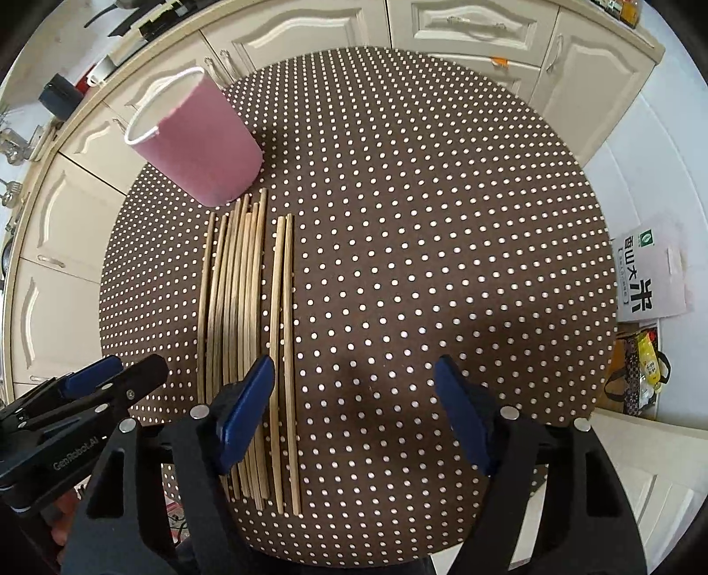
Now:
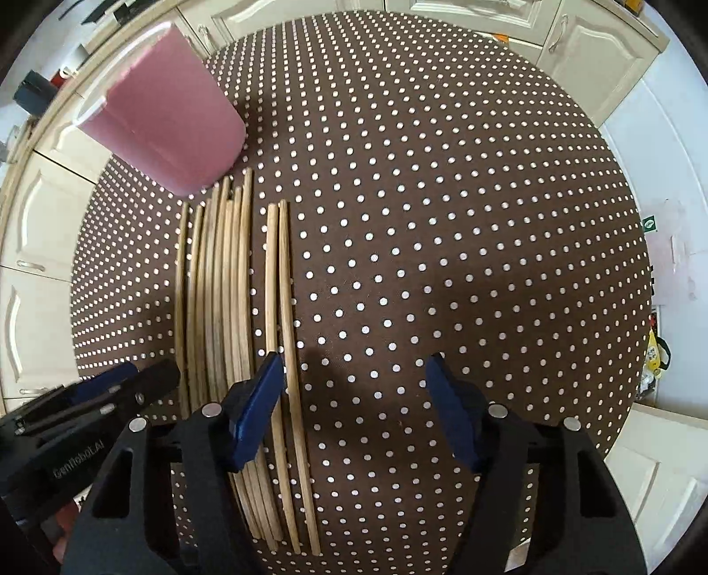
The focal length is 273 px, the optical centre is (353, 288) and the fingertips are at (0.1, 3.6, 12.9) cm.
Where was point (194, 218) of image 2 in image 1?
[219, 224]
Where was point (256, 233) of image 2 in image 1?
[268, 238]
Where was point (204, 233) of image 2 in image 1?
[227, 237]
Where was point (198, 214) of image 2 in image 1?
[223, 221]
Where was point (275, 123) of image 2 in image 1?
[286, 151]
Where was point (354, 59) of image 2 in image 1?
[362, 94]
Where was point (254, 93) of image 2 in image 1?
[269, 124]
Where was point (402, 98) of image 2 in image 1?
[403, 138]
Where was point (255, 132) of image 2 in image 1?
[270, 159]
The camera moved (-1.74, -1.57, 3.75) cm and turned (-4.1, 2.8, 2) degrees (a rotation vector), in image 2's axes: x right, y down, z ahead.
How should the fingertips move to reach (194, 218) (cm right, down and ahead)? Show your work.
Same point in image 1: (219, 224)
Lens distortion: too large to triangulate
Estimated depth ~ 14.5 cm
Right of the camera ~ -10.0 cm
Down from the camera ~ -4.4 cm
From the fingertips = (right, down, depth) - fingertips = (-10.0, -4.4, 14.5) - (0.1, 3.6, 12.9) = (-10.1, -8.0, 1.6) cm
Would the fingertips close on that exact spot? no
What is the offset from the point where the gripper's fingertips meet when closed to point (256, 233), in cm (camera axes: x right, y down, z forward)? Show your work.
Same point in image 1: (268, 238)
Lens distortion: small
Corrected for the turn = (268, 238) rotated by (4.1, -2.8, -2) degrees = (250, 220)
Shift in y = 220 - 233 = -13 px
Pixels from centre = 220 - 288 = -68 px
Depth = (focal length * move down - pixels from centre * move ahead) / shift = (273 * (-1.57) - (-68) * 3.75) / (-13) = (-428.61 - (-255)) / (-13) = -173.61 / (-13) = 13.4 cm
Right of the camera ~ -5.0 cm
Down from the camera ~ -2.9 cm
From the fingertips = (right, down, depth) - fingertips = (-5.0, -2.9, 13.4) - (0.1, 3.6, 12.9) = (-5.1, -6.5, 0.5) cm
Would the fingertips close on that exact spot? no
